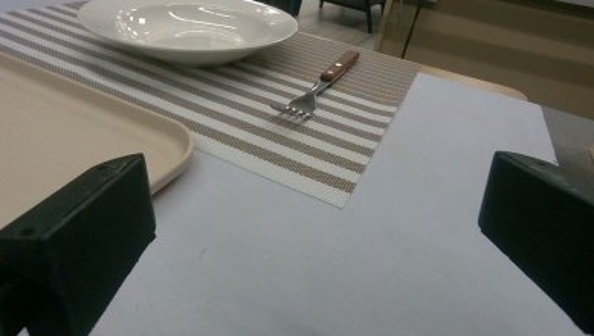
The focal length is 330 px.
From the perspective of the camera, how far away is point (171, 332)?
125 mm

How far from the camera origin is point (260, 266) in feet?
0.51

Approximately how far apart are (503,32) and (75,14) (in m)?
1.47

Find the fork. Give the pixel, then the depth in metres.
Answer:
[316,84], 0.318 metres

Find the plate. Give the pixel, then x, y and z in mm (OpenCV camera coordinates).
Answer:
[187,23], at (-132, -173, 396)

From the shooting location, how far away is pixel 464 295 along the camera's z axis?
0.15m

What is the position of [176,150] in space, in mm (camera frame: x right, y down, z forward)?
(-76, -11, 209)

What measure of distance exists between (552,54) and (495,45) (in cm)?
20.2

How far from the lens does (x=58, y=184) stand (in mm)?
174

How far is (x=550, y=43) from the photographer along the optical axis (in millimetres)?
1282

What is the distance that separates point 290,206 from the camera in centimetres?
18.8

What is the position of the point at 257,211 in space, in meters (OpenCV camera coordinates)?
(-0.022, 0.024, 0.182)

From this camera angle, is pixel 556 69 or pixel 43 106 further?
pixel 556 69

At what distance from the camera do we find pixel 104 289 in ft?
0.21

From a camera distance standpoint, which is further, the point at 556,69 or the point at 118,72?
the point at 556,69

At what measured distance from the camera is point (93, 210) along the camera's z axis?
0.06 m

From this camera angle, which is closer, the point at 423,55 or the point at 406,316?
the point at 406,316

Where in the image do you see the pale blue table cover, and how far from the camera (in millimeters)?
(336, 278), 153 millimeters

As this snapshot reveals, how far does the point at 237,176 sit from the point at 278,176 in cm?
2.6

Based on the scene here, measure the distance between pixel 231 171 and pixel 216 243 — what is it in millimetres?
57
